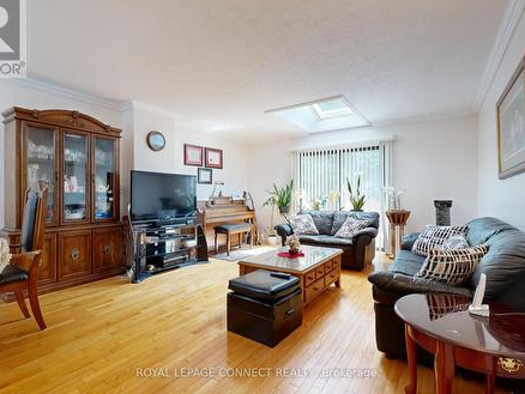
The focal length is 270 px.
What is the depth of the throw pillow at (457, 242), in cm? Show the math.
Edges: (440, 248), (468, 243)
Physical size ≈ 26.3 cm
Size in the image = sqrt((468 - 440)^2 + (248 - 243)^2) = 28 px
Depth = focal length * physical size / size in the image = 270 * 26.3 / 28 = 253.6 cm
